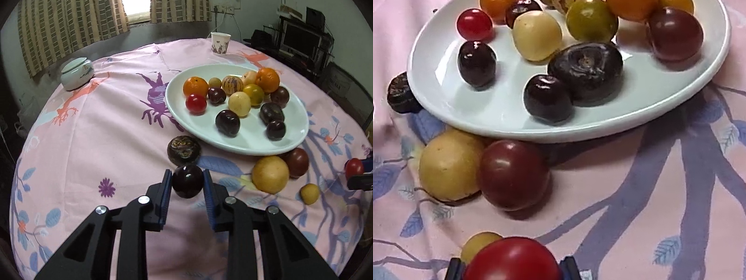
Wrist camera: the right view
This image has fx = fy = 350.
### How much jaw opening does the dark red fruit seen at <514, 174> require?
3.9 centimetres

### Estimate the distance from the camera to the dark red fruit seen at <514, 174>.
18.0 centimetres

